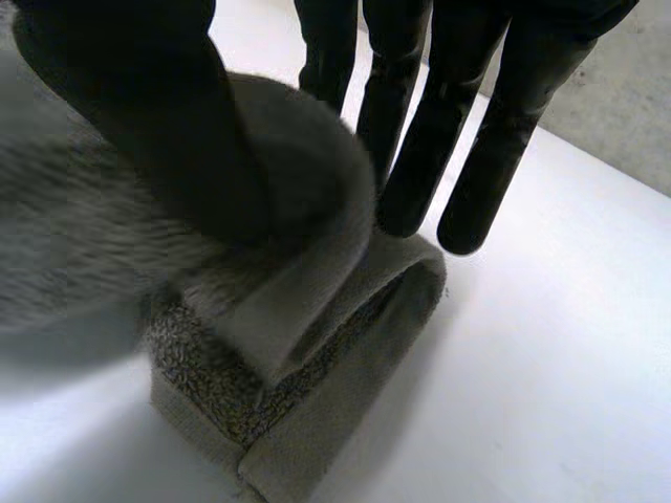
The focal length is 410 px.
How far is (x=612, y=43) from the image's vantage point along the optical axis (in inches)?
19.45

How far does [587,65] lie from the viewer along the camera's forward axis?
1.688 ft

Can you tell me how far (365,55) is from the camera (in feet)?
1.83

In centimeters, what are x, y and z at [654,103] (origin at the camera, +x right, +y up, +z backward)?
(38.9, 17.5, -49.3)

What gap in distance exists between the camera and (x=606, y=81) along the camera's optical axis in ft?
1.67

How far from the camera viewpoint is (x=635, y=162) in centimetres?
52.4

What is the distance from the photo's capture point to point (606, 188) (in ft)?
1.55

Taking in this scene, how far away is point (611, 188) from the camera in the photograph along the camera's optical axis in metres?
0.48

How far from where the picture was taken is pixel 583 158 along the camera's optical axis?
508mm

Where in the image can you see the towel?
(315,397)
